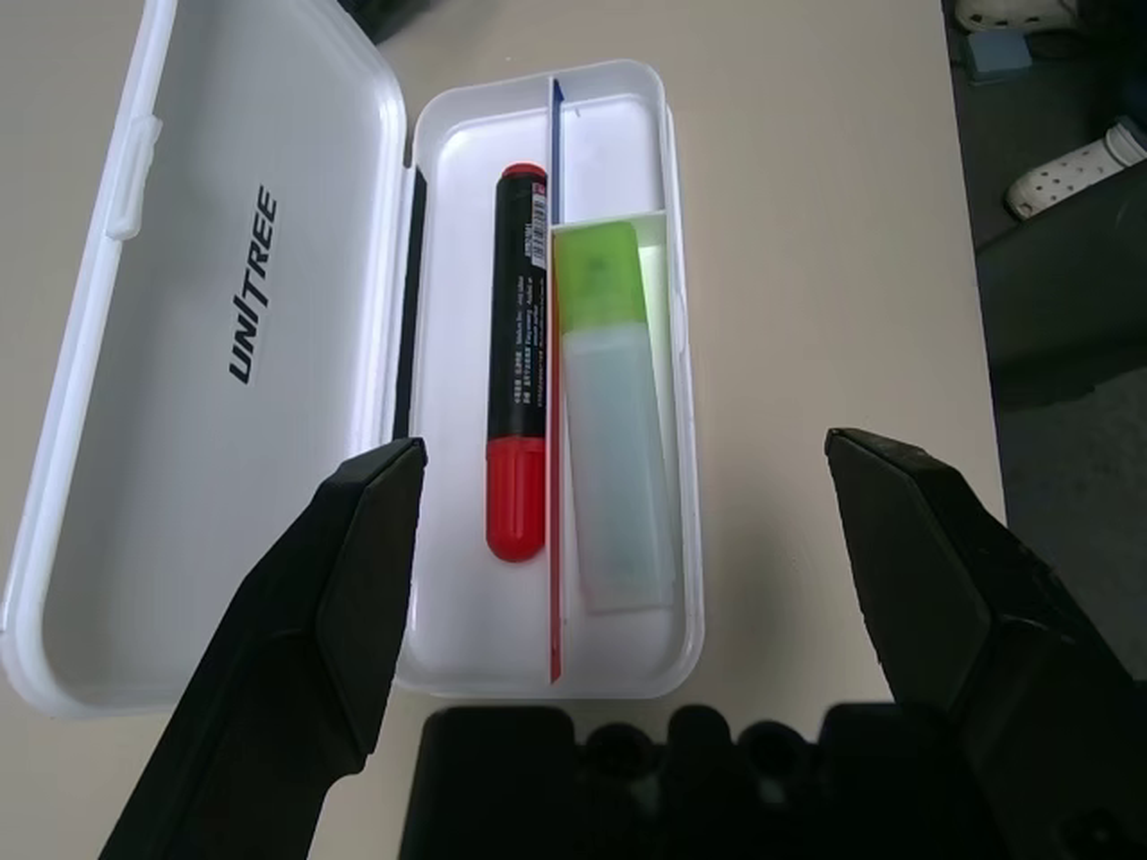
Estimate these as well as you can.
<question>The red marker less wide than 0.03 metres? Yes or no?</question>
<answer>Yes.</answer>
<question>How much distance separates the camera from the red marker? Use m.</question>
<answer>0.196 metres.</answer>
